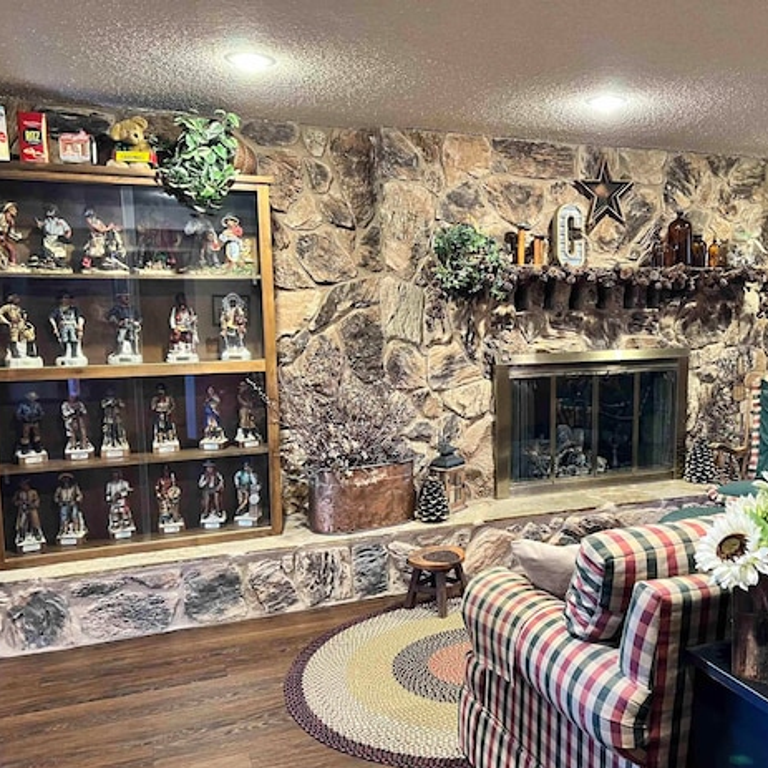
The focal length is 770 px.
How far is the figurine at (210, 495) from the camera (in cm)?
399.0
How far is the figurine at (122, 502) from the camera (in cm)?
381.4
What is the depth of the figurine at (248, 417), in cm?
402.0
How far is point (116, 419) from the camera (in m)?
3.81
